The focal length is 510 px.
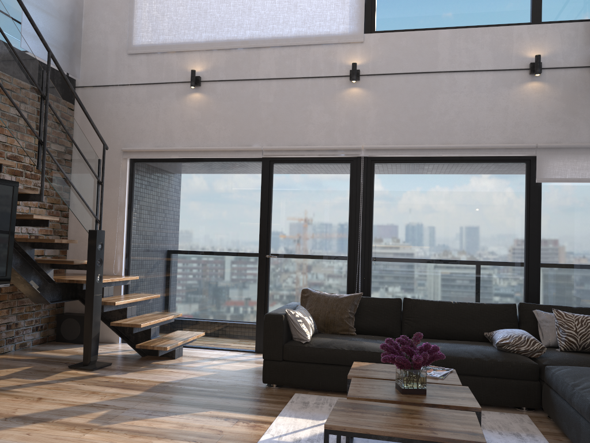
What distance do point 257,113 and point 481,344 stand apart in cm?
314

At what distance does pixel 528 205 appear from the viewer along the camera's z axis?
486 cm

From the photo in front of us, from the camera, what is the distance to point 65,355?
491 centimetres

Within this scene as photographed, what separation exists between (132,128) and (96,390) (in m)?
3.02

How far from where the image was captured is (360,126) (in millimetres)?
5159

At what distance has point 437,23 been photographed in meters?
5.12

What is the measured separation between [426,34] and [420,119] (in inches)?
33.2

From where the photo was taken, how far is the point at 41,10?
5.19 m

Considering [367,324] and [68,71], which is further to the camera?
[68,71]

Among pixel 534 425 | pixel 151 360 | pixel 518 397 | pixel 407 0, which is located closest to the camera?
pixel 534 425

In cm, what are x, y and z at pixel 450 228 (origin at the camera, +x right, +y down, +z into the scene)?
(152, -1, 502)

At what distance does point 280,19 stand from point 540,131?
2.83 metres

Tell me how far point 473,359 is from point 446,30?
10.5 feet

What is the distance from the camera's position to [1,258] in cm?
361

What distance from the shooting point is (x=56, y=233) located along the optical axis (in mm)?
5604

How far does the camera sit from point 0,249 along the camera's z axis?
360 cm

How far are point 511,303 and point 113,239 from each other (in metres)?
4.12

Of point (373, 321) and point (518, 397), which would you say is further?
point (373, 321)

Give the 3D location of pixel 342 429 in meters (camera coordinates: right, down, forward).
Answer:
(0.20, 0.84, 2.15)

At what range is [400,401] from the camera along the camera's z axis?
100 inches

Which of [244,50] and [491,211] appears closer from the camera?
[491,211]

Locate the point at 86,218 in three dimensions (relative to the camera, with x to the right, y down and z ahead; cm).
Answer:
(-185, -10, 453)

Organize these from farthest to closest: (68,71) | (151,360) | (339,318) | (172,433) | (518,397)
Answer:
(68,71) → (151,360) → (339,318) → (518,397) → (172,433)
